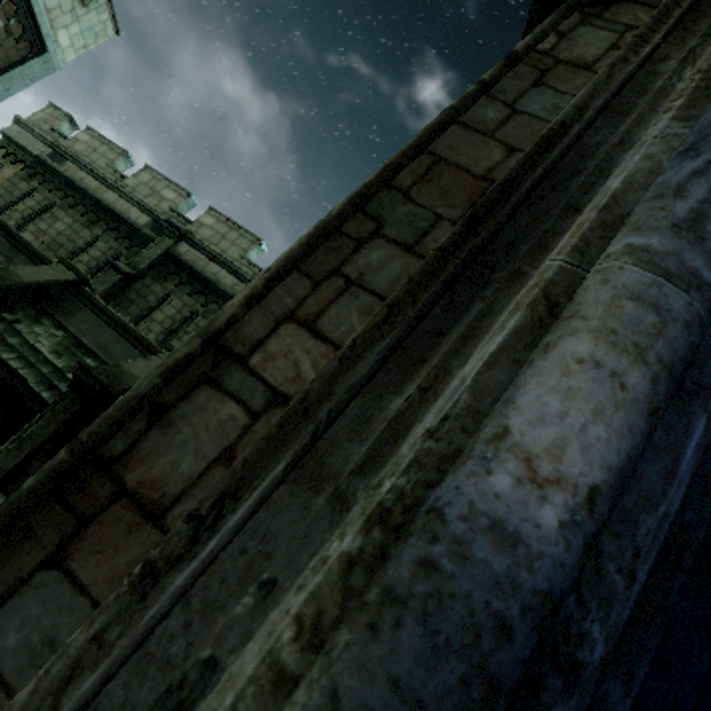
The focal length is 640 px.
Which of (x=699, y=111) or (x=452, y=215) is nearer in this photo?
(x=699, y=111)

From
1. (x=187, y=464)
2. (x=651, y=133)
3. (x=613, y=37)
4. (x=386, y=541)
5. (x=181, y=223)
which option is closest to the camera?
(x=386, y=541)

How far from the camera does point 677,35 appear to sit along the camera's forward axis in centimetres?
155

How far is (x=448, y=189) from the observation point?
3.36m

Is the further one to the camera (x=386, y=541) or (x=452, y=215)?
(x=452, y=215)

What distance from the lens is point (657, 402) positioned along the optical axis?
84 cm

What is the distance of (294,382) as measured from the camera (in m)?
2.72

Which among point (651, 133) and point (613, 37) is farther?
point (613, 37)

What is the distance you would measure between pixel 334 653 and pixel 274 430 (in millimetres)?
376

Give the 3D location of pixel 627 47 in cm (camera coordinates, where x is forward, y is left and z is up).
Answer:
(158, -69, 79)

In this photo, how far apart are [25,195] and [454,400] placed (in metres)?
21.8

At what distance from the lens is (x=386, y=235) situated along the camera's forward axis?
3.16 metres

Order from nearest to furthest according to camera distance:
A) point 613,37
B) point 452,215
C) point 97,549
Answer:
point 97,549
point 452,215
point 613,37

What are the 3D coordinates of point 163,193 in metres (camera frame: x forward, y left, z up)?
(19.18, 6.02, 5.10)

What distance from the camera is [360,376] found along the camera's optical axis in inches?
39.6

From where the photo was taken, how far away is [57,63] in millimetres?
15100

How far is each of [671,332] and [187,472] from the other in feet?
6.54

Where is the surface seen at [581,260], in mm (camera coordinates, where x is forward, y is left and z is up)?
(1000, -344, 153)

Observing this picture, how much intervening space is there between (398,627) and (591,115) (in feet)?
3.76

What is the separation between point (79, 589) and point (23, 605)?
18 cm

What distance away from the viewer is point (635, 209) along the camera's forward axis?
104 cm

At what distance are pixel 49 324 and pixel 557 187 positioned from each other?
13.3 metres

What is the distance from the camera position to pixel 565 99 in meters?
3.82
